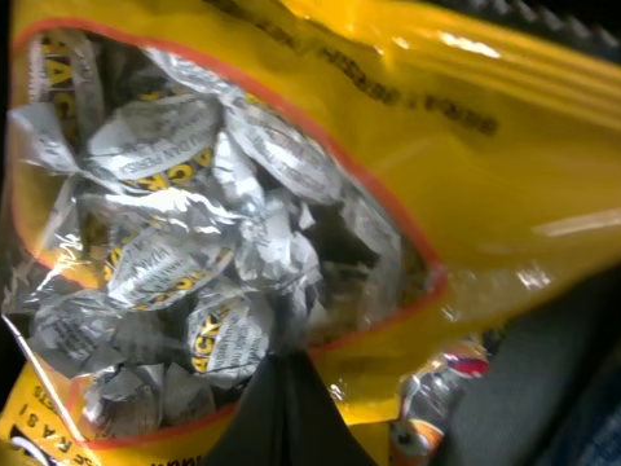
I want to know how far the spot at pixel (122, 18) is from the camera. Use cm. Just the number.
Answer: 6.9
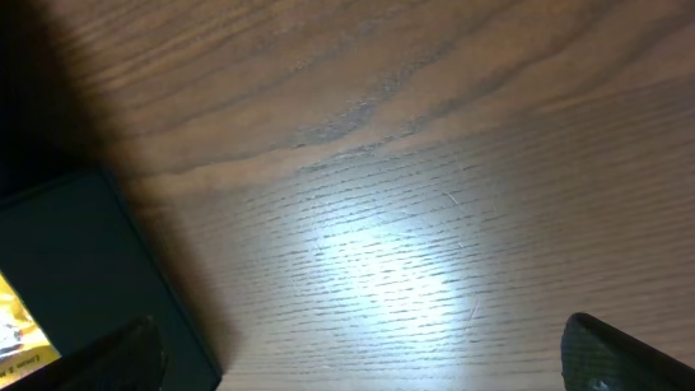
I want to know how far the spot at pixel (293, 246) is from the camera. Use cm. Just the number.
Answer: 24.8
